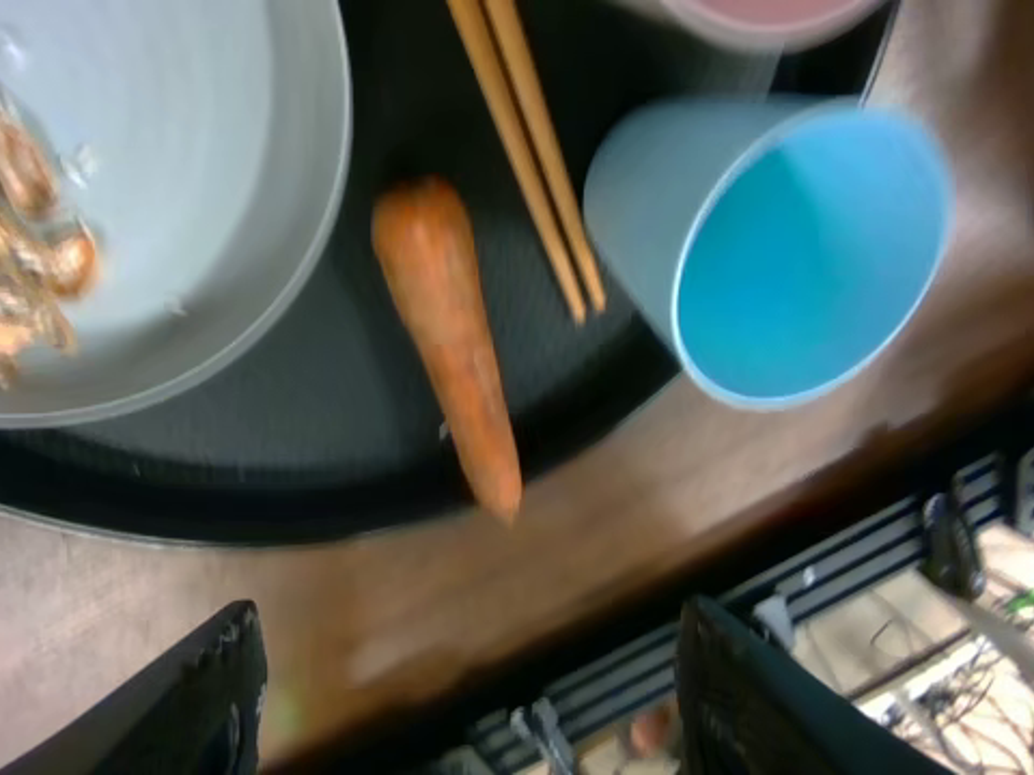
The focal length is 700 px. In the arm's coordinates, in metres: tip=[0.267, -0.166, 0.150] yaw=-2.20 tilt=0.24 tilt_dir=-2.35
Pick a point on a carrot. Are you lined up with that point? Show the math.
Carrot: pixel (423, 233)
Spot straight below the gripper: (362, 271)
Gap right in the image ≈ 0.017 m
Gap up in the image ≈ 0.020 m
Image right, in the arm's axes = (cos(yaw), sin(yaw)) = (cos(-2.20), sin(-2.20)) = (-0.589, -0.808)
Image up, in the arm's axes = (-sin(yaw), cos(yaw)) = (0.808, -0.589)
Move = gap right * image right + gap up * image up = 0.017 * (-0.589, -0.808) + 0.020 * (0.808, -0.589) = (0.006, -0.026) m
Goal = tip + move = (0.267, -0.166) + (0.006, -0.026) = (0.273, -0.192) m
Length of the move = sqrt(0.006^2 + (-0.026)^2) = 0.027 m
Lined up (within 0.02 m)? 0.027 >= 0.02, so no
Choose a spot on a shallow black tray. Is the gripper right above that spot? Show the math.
Shallow black tray: pixel (294, 453)
Spot straight below the gripper: (362, 271)
Gap right in the image ≈ -0.029 m
Gap up in the image ≈ -0.068 m
Image right, in the arm's axes = (cos(yaw), sin(yaw)) = (cos(-2.20), sin(-2.20)) = (-0.589, -0.808)
Image up, in the arm's axes = (-sin(yaw), cos(yaw)) = (0.808, -0.589)
Move = gap right * image right + gap up * image up = -0.029 * (-0.589, -0.808) + (-0.068) * (0.808, -0.589) = (-0.038, 0.063) m
Goal = tip + move = (0.267, -0.166) + (-0.038, 0.063) = (0.229, -0.103) m
Length of the move = sqrt((-0.038)^2 + 0.063^2) = 0.074 m
Lined up (within 0.02 m)? 0.074 >= 0.02, so no
